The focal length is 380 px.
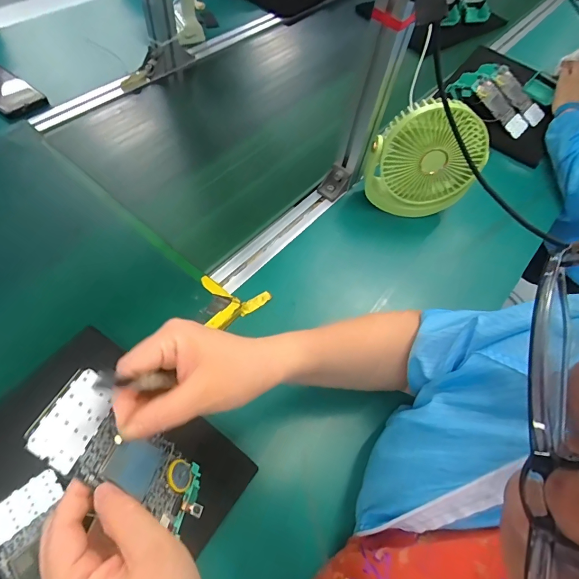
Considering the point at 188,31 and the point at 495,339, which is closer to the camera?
the point at 495,339

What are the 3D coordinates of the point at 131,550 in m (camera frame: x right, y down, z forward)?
(-0.093, 0.154, 0.221)

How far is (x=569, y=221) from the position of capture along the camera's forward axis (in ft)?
2.328

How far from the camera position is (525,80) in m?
0.844

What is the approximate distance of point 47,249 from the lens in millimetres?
631

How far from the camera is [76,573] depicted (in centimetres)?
20.9

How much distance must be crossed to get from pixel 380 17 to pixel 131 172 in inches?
20.48

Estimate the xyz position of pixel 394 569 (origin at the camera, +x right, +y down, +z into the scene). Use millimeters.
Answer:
(71, 188, 253)

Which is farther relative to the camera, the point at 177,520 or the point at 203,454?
the point at 203,454

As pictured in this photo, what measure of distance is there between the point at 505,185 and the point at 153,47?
730mm

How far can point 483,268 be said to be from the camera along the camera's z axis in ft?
2.149

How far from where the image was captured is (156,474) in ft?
0.960

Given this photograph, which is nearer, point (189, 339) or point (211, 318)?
point (189, 339)

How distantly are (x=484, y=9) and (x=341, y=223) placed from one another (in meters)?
0.853

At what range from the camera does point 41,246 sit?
630 mm

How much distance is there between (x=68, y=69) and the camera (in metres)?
1.140

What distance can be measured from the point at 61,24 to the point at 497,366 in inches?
53.57

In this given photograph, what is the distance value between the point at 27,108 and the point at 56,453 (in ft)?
2.185

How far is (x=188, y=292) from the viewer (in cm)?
49.2

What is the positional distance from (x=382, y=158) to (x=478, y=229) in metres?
0.206

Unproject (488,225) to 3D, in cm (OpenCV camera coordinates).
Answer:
(32.0, -10.3, 60.6)

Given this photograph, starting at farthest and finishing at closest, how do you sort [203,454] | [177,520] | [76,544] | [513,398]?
[203,454] > [177,520] > [513,398] > [76,544]

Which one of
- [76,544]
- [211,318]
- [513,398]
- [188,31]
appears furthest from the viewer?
[188,31]
